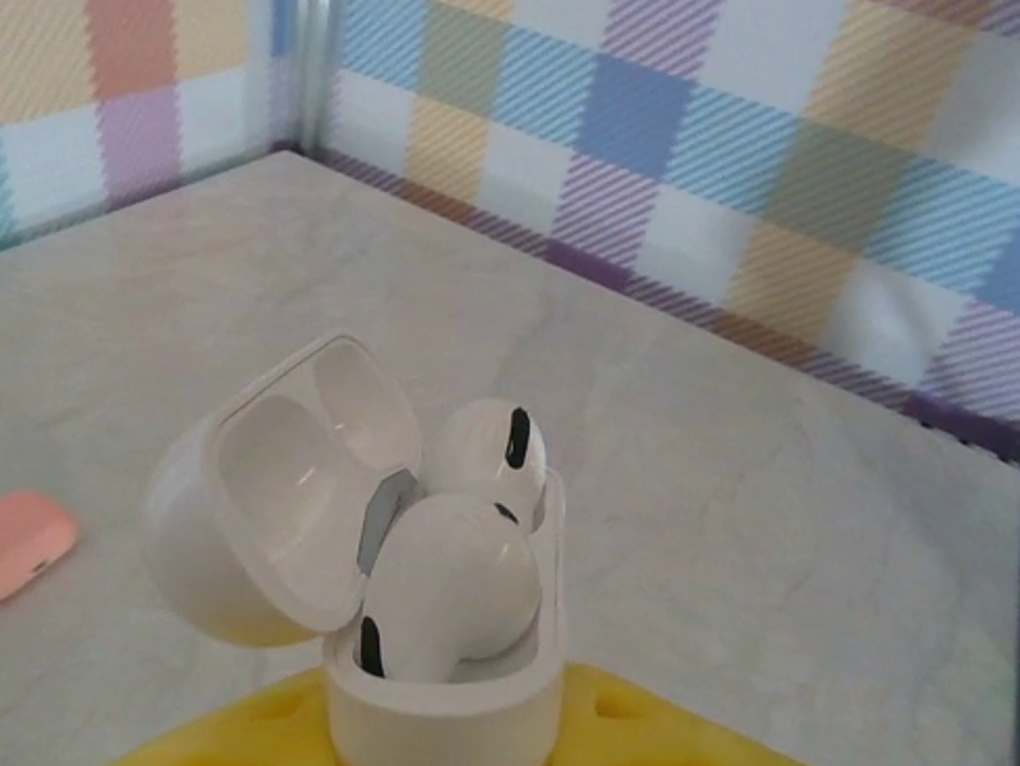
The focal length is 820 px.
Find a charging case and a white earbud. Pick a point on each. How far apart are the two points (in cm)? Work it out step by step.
Charging case: at (272, 504), depth: about 7.3 cm
White earbud: at (451, 587), depth: about 6.9 cm
Offset in the image plane: about 1.7 cm
Depth offset = 7.3 - 6.9 = 0.4 cm
Total distance = sqrt(offset in the image plane^2 + depth offset^2) = sqrt(1.7^2 + 0.4^2) = 1.7 cm
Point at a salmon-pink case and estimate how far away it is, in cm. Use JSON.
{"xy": [7, 543], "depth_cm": 37.9}
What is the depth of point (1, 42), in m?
0.566
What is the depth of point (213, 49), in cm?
73.9
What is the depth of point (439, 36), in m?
0.773
